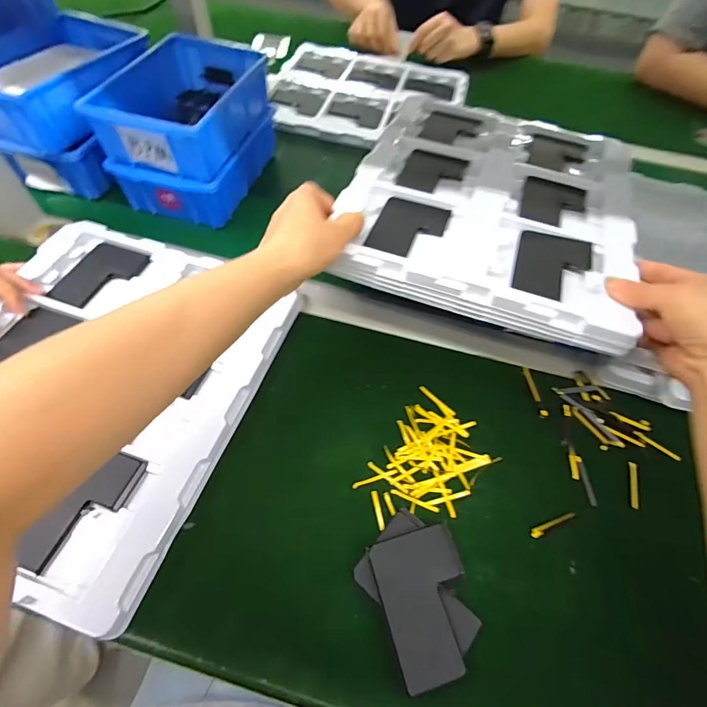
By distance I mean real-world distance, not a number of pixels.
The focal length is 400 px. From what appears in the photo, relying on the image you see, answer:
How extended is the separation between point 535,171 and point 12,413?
50.0 cm

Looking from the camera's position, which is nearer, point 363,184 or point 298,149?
point 363,184

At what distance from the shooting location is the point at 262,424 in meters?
0.344

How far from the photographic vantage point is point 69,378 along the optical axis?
7.52 inches

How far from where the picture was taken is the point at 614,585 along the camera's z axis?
0.291 meters

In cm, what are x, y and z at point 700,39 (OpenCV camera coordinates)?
(63.2, -57.2, 71.4)

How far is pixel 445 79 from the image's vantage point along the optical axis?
729 mm

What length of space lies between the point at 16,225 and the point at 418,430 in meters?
0.486

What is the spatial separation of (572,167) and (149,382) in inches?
19.53

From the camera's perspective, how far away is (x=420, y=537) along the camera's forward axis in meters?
0.296

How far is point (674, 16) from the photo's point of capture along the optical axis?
73.7 cm

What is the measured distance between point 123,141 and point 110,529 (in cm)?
37.9

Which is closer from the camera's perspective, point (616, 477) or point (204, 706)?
point (616, 477)

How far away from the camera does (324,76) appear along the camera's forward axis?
70.2 cm

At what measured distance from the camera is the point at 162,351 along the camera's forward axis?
8.96 inches

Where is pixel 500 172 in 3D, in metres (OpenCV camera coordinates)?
(0.160, -0.198, 0.431)

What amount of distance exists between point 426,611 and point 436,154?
1.476ft

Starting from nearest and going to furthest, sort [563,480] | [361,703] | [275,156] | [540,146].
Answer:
[361,703]
[563,480]
[540,146]
[275,156]

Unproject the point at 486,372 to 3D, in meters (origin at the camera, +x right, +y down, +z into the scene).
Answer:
(0.135, 0.019, 0.403)

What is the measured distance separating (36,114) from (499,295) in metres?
0.490

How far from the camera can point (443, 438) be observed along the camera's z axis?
0.349 metres

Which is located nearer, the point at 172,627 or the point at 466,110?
the point at 172,627

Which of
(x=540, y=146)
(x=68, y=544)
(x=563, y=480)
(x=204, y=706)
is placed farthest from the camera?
(x=540, y=146)
